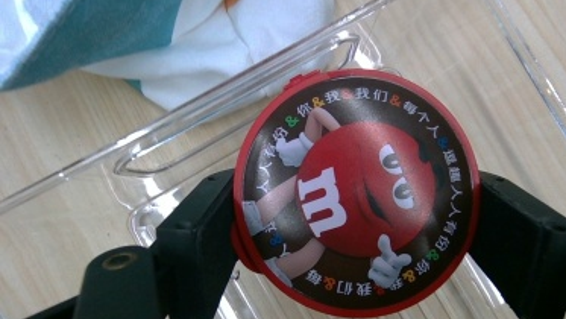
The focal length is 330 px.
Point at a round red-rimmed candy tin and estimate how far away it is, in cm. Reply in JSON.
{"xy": [355, 173], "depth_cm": 7.4}
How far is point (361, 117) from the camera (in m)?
0.074
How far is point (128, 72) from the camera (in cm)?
14.3
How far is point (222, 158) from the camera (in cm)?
16.3
